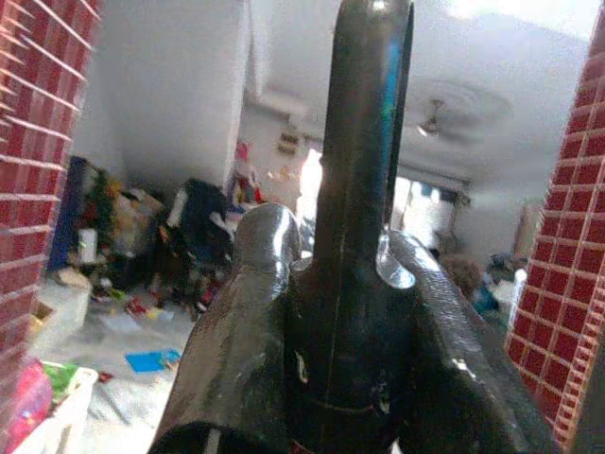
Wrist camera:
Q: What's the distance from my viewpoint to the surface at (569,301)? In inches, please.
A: 24.4 inches
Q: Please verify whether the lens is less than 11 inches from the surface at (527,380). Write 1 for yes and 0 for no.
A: 0
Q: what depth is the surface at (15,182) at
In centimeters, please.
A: 50.1 centimeters
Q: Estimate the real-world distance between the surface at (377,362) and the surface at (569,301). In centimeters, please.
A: 70.5 centimeters
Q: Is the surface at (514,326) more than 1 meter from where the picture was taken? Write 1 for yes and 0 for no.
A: 0
